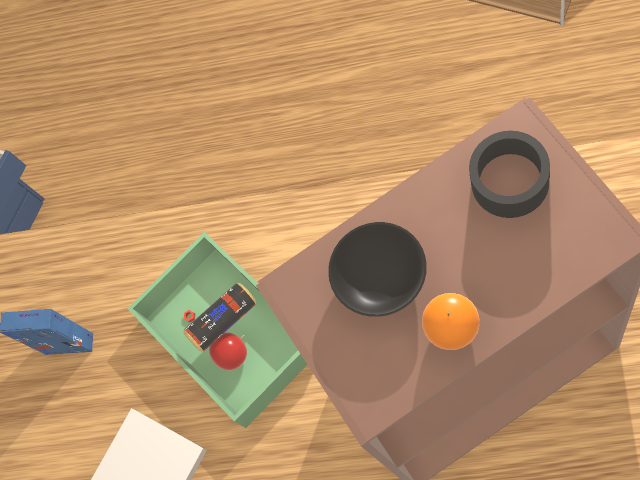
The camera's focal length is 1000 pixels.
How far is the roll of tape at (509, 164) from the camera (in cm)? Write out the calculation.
Real size ≈ 10.5 cm
Edge pixels: (509, 131), (509, 217)
Size in the image = 217 - 131 = 86 px
Distance = focal length * real size / size in the image = 1000 * 10.5 / 86 = 122.1 cm
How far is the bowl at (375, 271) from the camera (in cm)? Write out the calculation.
Real size ≈ 12.0 cm
Edge pixels: (343, 304), (411, 235)
Size in the image = sqrt((411 - 343)^2 + (304 - 235)^2) = 97 px
Distance = focal length * real size / size in the image = 1000 * 12.0 / 97 = 123.7 cm
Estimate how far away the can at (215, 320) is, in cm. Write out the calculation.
Real size ≈ 13.5 cm
Edge pixels: (191, 342), (248, 291)
Size in the image = sqrt((248 - 191)^2 + (342 - 291)^2) = 76 px
Distance = focal length * real size / size in the image = 1000 * 13.5 / 76 = 177.6 cm
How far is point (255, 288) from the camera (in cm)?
187.3
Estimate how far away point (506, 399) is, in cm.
170.6
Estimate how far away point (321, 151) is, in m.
2.883
